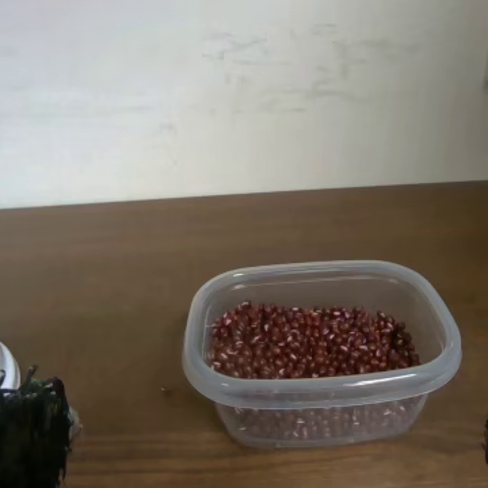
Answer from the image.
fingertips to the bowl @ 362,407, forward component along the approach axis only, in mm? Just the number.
114

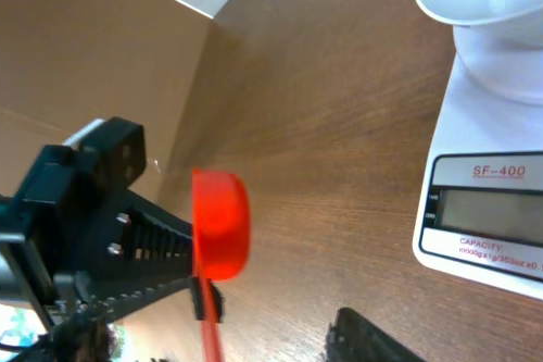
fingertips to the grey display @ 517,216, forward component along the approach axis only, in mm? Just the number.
69

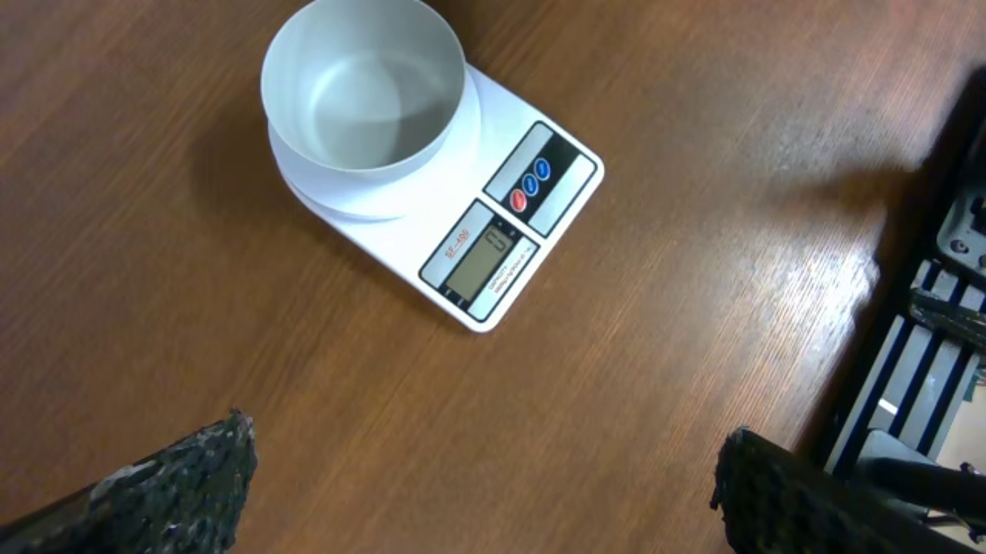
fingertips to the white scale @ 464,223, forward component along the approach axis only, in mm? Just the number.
251

